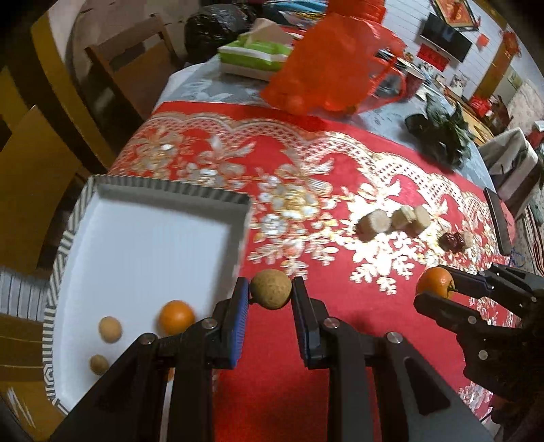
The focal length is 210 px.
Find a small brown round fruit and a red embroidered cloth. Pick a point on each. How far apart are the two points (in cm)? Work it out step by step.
Small brown round fruit: pixel (271, 286), depth ≈ 10.9 cm
Red embroidered cloth: pixel (312, 175), depth ≈ 24.8 cm
Offset across the image ≈ 10.9 cm
Depth offset = 24.8 - 10.9 = 13.9 cm
Total distance = √(offset across the image² + depth offset²) = √(10.9² + 13.9²) = 17.7 cm
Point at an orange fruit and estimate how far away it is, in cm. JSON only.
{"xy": [176, 317], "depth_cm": 14.6}
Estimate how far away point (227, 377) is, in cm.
15.5
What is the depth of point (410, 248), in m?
0.22
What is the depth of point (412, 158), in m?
0.28
